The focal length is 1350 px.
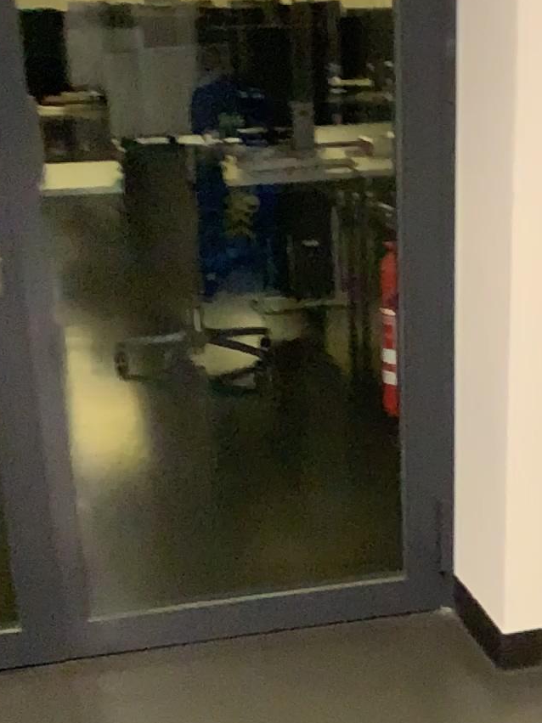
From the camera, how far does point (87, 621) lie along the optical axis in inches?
120

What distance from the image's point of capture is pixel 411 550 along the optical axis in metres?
3.21

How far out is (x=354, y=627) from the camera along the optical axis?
308 cm

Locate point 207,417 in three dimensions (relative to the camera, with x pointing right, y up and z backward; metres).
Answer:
(-0.21, -0.19, -4.47)

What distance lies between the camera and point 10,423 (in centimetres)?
289

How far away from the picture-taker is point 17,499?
2948 millimetres

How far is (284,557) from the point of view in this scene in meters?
3.42

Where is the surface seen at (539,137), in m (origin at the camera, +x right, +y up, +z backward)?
(0.51, 0.42, -2.60)

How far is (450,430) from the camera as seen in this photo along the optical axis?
3.07 meters

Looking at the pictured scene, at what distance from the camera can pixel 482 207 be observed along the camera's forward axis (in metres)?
2.92

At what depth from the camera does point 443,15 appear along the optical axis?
9.37 ft
